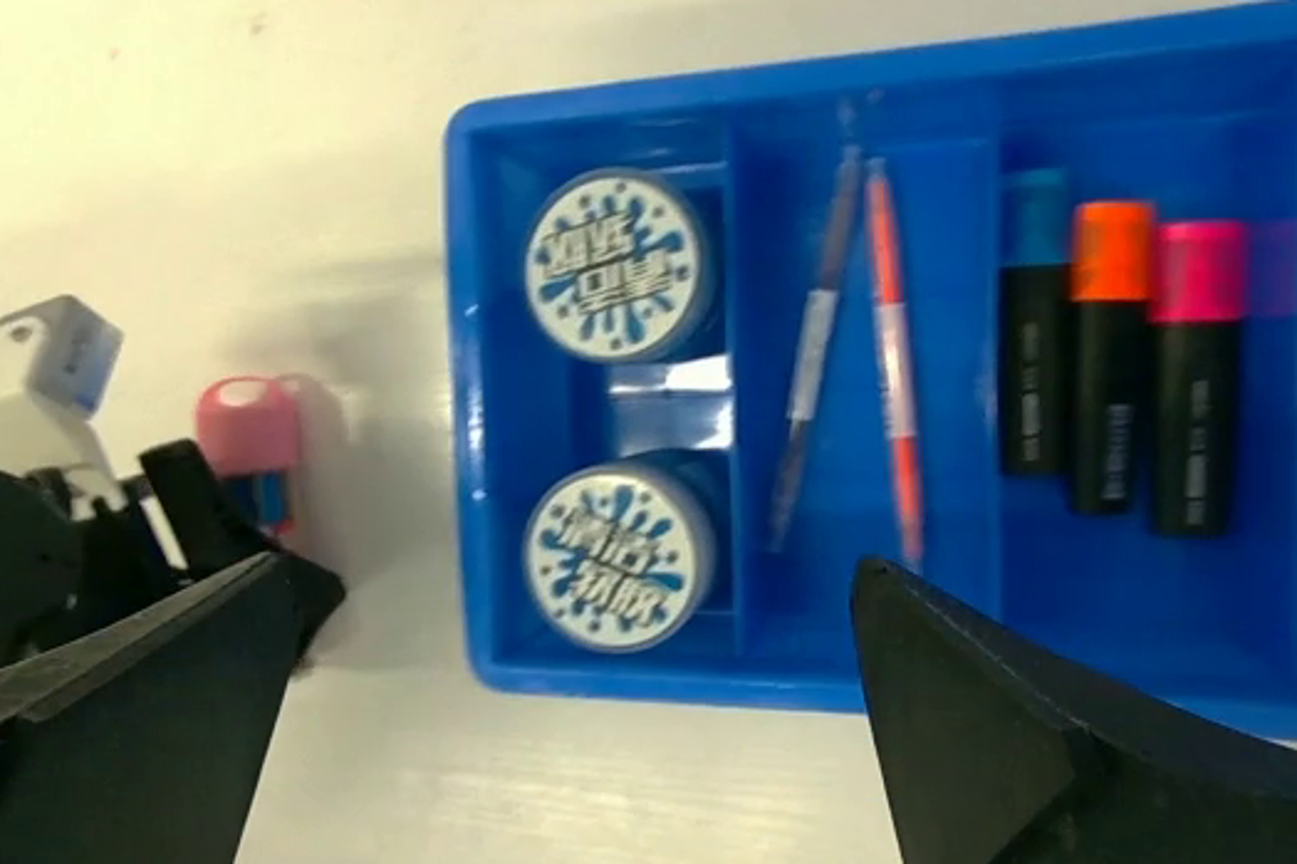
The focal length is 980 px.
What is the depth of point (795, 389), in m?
0.37
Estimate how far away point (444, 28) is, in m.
0.41
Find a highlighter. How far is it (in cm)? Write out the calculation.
Position in the image: (1112, 251)
Opposite edges: (1102, 514), (1115, 202)
Size in pixels = sqrt((1115 - 1102)^2 + (514 - 202)^2) = 312 px
Actual size ≈ 10.4 cm
Distance = focal length * actual size / size in pixels = 980 * 10.4 / 312 = 32.7 cm
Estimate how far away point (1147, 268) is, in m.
0.32
